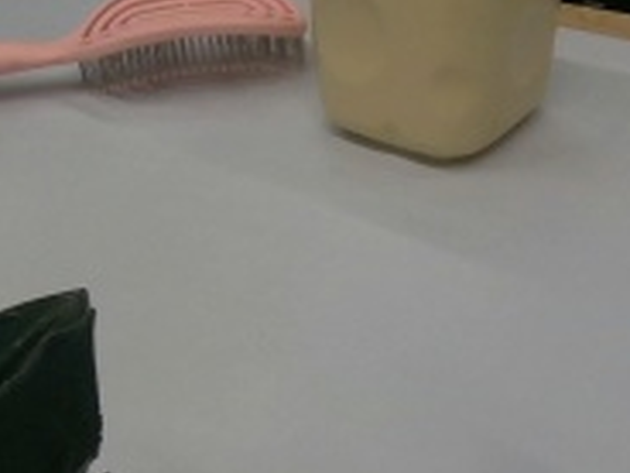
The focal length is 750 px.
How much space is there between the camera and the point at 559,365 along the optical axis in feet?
0.684

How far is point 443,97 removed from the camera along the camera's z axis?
0.284 m

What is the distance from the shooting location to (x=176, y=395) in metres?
0.211

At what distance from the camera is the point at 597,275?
24.0cm

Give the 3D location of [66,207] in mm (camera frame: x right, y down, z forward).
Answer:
(-98, -11, 300)

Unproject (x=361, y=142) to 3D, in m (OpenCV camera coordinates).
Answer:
(0.020, -0.040, 0.327)

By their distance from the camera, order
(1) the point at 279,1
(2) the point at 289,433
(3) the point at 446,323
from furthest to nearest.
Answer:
1. (1) the point at 279,1
2. (3) the point at 446,323
3. (2) the point at 289,433

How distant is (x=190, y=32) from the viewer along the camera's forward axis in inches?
14.58

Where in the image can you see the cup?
(436, 11)

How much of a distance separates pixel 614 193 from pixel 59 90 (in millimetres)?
278

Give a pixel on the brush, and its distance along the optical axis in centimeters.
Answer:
(77, 42), 38.2 centimeters

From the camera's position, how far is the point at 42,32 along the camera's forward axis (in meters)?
0.477

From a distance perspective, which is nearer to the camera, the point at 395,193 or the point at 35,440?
the point at 35,440

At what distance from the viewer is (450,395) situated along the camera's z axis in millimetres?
202

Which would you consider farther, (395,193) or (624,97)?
(624,97)

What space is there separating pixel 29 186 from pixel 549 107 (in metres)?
0.231

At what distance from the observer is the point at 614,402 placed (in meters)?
0.195

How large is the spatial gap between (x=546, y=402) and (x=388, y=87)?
0.145m

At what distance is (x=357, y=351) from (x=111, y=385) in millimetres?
73
